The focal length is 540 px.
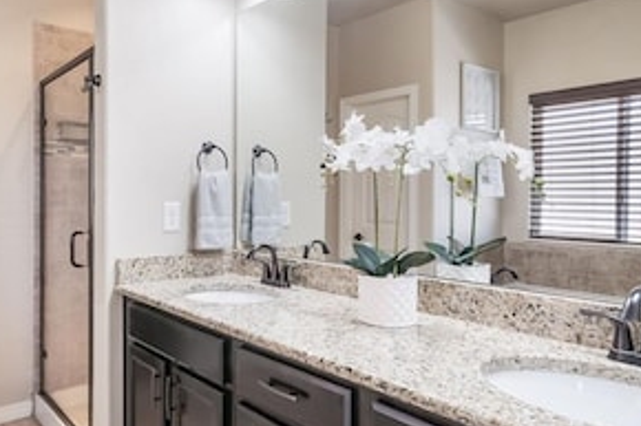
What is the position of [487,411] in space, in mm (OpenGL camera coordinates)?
(263, -322, -958)

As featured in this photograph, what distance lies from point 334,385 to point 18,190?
7.92 feet

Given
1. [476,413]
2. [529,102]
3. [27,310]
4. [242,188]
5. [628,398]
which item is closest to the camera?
[476,413]

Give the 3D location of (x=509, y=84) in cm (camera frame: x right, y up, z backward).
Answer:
(49, 35, -151)

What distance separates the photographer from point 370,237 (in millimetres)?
1879

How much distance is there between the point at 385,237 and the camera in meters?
1.83

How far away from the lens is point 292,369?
1.31 m

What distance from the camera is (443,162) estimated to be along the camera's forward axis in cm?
164

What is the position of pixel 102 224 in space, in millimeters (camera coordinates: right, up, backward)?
(-858, -39, -2008)

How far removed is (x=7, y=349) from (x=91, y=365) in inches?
40.4

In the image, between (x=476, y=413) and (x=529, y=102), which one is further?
(x=529, y=102)

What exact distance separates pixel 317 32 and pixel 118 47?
31.1 inches

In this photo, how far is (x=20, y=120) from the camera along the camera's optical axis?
9.25 feet

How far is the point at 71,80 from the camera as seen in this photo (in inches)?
106

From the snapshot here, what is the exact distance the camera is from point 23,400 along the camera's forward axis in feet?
9.57

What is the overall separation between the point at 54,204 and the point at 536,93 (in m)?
2.54

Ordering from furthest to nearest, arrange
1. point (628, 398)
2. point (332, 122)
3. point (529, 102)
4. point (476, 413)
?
point (332, 122) > point (529, 102) > point (628, 398) > point (476, 413)

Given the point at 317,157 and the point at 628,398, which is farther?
the point at 317,157

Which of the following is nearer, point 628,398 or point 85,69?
point 628,398

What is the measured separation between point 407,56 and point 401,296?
79 cm

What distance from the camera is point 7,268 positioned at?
2.81 meters

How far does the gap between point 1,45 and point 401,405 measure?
283cm

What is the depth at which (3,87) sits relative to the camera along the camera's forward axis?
2.73 metres
